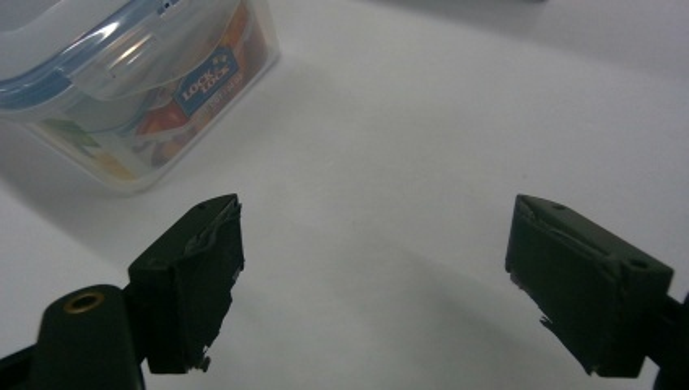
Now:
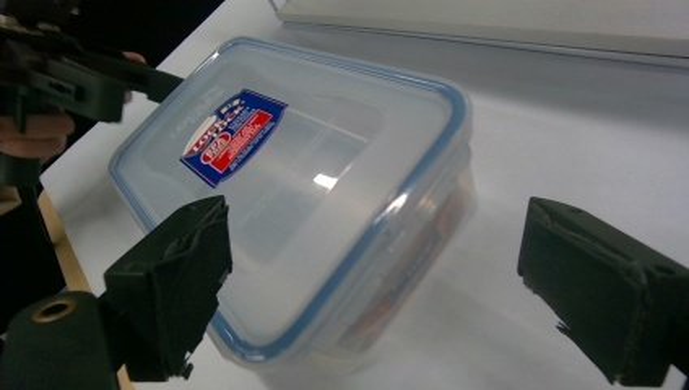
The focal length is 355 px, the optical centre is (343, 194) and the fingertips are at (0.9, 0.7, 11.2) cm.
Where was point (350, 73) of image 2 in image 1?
out of view
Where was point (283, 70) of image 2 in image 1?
out of view
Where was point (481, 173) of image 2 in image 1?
[282, 27]
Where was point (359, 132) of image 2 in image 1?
out of view
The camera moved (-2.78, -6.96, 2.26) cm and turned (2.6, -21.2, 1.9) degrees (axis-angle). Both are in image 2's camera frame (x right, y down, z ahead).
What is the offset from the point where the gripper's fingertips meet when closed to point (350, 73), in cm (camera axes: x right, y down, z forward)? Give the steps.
Same point in image 1: out of view, so can't triangulate
Estimated depth ≈ 15.7 cm
Right of the camera = (x - centre x) · depth / focal length = (350 - 343) · 15.7 / 355 = 0.3 cm
Down from the camera = (y - centre y) · depth / focal length = (73 - 194) · 15.7 / 355 = -5.4 cm
From the fingertips = (right, down, depth) - fingertips = (0.3, -5.4, 15.7) - (0.9, 0.7, 11.2) = (-0.6, -6.1, 4.5) cm
Between the fingers? no
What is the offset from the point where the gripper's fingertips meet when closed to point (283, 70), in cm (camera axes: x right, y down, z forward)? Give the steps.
Same point in image 1: out of view, so can't triangulate
Estimated depth ≈ 18.3 cm
Right of the camera = (x - centre x) · depth / focal length = (283 - 343) · 18.3 / 355 = -3.1 cm
Down from the camera = (y - centre y) · depth / focal length = (70 - 194) · 18.3 / 355 = -6.4 cm
From the fingertips = (right, down, depth) - fingertips = (-3.1, -6.4, 18.3) - (0.9, 0.7, 11.2) = (-4.0, -7.1, 7.1) cm
Between the fingers? no
